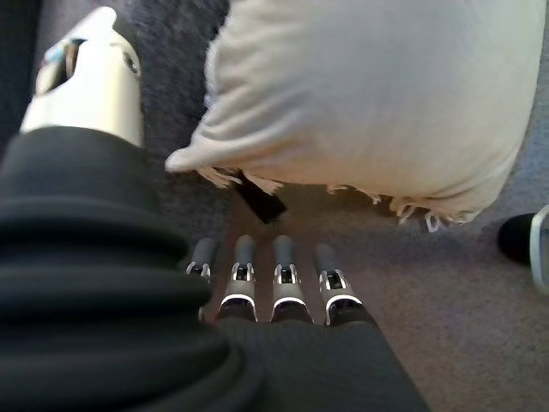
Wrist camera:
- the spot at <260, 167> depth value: 24.8 centimetres
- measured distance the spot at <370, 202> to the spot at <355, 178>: 15.9 centimetres
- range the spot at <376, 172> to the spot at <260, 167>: 12.1 centimetres
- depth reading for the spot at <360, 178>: 28.2 centimetres
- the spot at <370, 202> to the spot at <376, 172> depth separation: 14.3 centimetres
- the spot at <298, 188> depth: 50.1 centimetres
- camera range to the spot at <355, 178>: 28.0 centimetres
